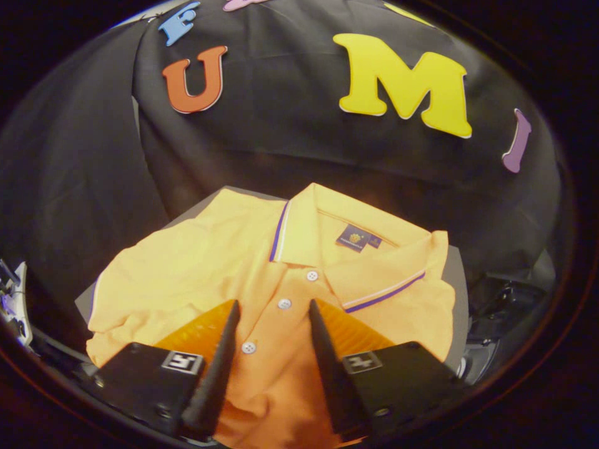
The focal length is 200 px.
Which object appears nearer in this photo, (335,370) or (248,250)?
(335,370)

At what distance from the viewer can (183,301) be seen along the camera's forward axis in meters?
0.130

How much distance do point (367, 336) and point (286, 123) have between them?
574mm

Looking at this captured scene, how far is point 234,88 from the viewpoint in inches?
17.47

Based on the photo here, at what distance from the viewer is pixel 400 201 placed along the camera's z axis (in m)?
0.560

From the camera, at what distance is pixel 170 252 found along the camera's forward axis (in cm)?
17.6

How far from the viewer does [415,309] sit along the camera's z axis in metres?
0.134

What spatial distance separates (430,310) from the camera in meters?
0.131

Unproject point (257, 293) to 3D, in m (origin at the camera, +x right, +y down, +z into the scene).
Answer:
(-0.031, 0.060, 0.141)

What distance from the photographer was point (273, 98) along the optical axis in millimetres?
449

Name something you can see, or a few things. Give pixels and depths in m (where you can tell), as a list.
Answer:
- collar (310, 231): 0.191 m
- black cloth wall (73, 163)

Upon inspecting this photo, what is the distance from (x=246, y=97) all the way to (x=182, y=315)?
62.0cm

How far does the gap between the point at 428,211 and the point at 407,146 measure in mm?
245

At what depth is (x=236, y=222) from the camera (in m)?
0.215

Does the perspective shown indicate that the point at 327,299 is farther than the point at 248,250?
No

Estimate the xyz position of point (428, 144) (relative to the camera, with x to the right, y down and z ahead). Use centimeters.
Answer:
(35.0, -24.2, 40.7)

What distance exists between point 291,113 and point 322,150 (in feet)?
0.497
